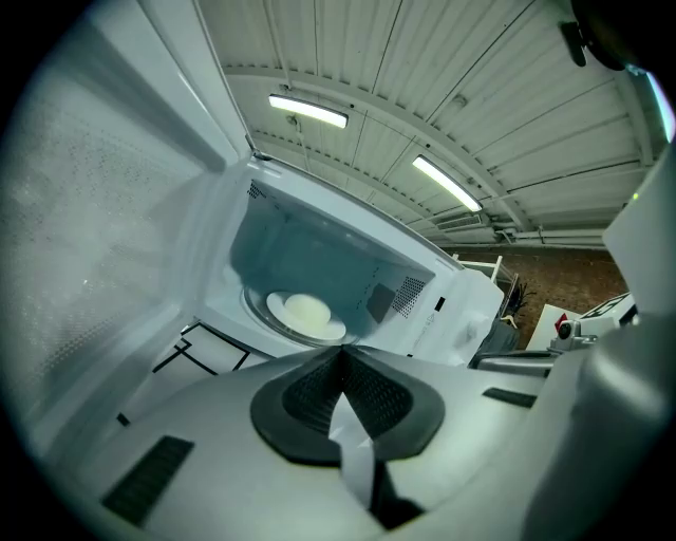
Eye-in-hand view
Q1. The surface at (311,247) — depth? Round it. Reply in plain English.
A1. The surface at (311,247) is at a depth of 0.4 m.

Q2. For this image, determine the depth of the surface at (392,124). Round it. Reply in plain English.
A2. The camera sees the surface at (392,124) at a depth of 1.6 m.

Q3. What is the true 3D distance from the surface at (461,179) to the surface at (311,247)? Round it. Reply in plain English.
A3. The Euclidean distance from the surface at (461,179) to the surface at (311,247) measures 2.8 m.

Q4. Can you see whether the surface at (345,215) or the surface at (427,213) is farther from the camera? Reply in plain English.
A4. Between the surface at (345,215) and the surface at (427,213), the more distant from the lens is the surface at (427,213).

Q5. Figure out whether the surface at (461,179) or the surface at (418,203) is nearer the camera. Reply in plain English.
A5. From the camera's viewpoint, the closer of the surface at (418,203) and the surface at (461,179) is the surface at (461,179).

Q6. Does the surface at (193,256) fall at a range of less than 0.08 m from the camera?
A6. nope

